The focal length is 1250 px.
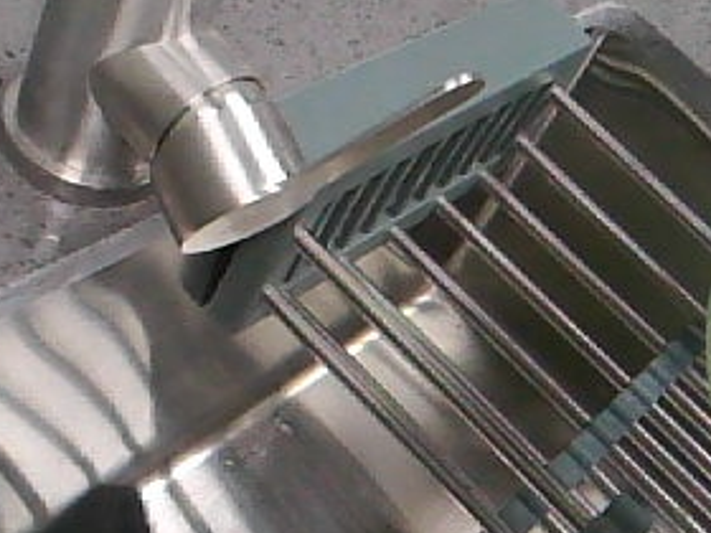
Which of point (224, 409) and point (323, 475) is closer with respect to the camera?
point (224, 409)

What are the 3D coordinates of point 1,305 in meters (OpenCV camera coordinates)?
(-0.095, 0.011, 0.349)

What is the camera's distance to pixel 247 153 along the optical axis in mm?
331

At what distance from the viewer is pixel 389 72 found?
46.7 cm

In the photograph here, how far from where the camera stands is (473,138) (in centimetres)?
50.2

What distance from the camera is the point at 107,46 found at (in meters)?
0.338

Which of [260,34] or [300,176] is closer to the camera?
[300,176]

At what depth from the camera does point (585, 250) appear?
542 millimetres

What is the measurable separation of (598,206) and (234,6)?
0.615 feet

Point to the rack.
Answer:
(514, 280)

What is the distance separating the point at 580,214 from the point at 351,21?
0.137 m

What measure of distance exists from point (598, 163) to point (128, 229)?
0.253 metres

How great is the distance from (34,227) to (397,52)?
171 millimetres

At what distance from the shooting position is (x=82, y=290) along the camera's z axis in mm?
372

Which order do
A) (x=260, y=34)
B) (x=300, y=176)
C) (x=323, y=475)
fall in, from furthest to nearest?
(x=323, y=475), (x=260, y=34), (x=300, y=176)

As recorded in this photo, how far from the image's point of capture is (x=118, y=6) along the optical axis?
32.8 cm

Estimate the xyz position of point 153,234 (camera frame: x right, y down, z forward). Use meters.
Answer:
(-0.061, -0.010, 0.388)

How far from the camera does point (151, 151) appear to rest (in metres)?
0.340
